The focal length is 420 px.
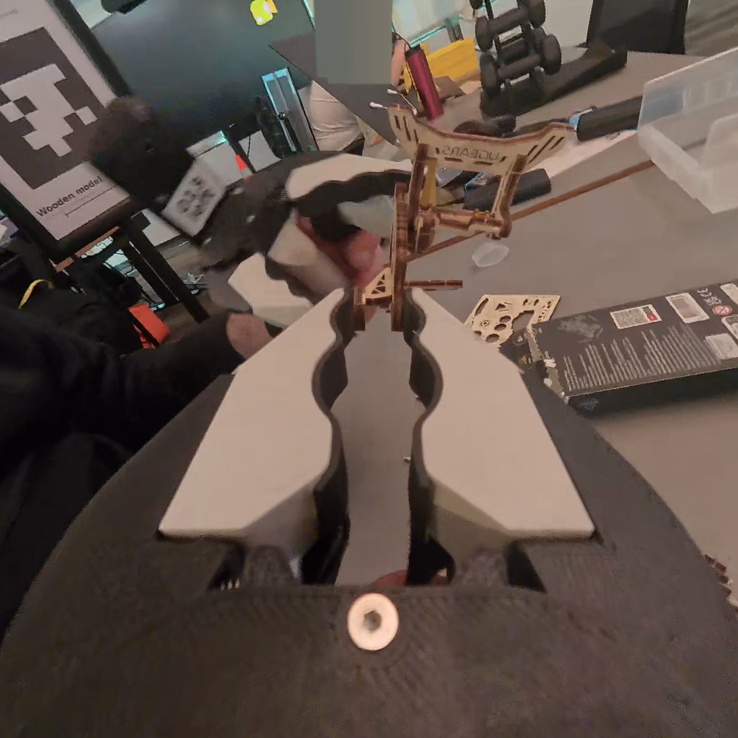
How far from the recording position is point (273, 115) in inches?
72.05

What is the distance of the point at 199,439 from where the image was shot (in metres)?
0.080

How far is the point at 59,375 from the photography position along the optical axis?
362 mm

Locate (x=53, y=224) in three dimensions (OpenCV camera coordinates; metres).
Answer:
(-0.445, -0.208, 0.588)

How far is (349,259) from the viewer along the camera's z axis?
264mm

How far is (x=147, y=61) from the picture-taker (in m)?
2.916

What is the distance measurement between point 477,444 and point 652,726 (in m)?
0.041

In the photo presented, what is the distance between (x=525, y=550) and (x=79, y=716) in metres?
0.055

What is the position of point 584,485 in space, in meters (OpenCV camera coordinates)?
(0.036, 0.019, 0.071)

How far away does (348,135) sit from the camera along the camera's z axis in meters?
1.973

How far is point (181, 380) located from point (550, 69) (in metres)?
1.049

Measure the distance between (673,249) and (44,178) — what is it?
2.582ft

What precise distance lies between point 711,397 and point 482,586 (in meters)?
0.324

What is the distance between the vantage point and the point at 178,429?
8.2 cm

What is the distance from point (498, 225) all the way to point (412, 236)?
33 mm

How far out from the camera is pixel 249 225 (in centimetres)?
24.8

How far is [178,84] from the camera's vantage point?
2.992 m

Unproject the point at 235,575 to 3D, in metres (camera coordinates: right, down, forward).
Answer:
(-0.019, 0.029, 0.065)
